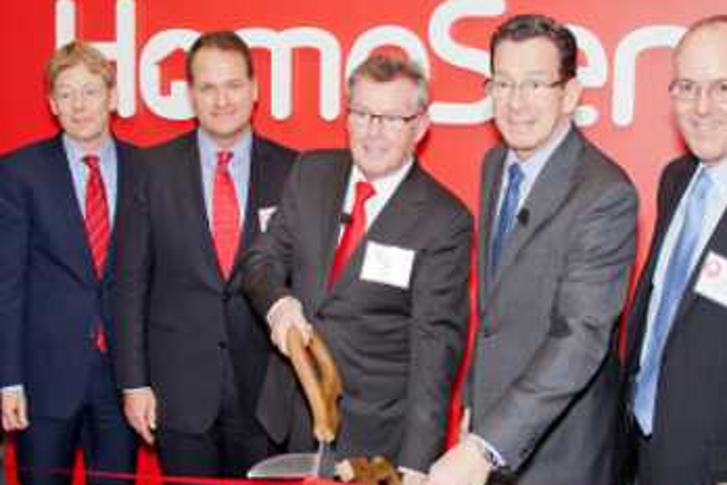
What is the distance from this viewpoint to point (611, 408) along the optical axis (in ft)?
8.96

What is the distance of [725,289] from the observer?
7.82ft

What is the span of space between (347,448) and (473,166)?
1.35 meters

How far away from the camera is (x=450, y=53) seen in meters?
3.85

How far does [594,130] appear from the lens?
3.75 metres

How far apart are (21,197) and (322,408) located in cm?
152

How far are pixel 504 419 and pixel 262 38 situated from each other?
2.11 metres

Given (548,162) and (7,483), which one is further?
(7,483)

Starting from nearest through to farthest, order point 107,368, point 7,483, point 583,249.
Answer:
1. point 583,249
2. point 107,368
3. point 7,483

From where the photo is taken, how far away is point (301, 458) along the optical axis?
2.61m

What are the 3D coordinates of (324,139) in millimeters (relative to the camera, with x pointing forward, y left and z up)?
(4079, 142, 384)

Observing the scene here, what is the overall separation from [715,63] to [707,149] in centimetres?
19

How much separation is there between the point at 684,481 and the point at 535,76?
1.03 metres

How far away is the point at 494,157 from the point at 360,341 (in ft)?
2.09

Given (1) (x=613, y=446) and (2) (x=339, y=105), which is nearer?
(1) (x=613, y=446)

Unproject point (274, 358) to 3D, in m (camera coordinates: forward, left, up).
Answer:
(3.23, 0.26, -0.35)

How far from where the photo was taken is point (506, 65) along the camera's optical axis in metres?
2.66

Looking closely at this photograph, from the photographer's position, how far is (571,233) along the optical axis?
8.63ft

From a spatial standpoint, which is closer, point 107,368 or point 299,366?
point 299,366

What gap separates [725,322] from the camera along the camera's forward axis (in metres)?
2.39

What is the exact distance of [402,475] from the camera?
286 centimetres

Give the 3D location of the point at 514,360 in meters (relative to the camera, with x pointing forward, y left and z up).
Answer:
(2.70, -0.38, -0.30)

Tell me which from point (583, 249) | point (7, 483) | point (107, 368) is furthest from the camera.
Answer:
point (7, 483)
